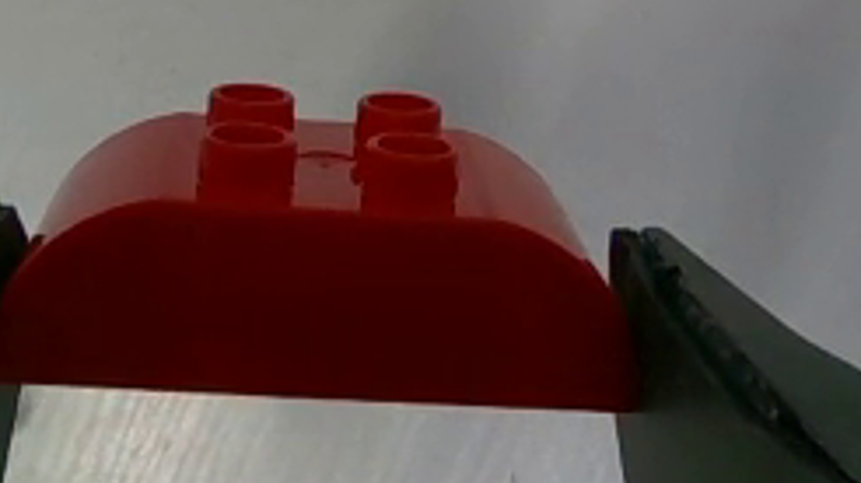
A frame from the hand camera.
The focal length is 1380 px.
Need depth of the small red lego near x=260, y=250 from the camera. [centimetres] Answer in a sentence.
Measured from the camera, the small red lego near x=260, y=250 is 12.5cm away.
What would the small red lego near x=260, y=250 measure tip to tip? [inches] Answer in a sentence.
Based on the photo, the length of the small red lego near x=260, y=250 is estimated at 2.0in.
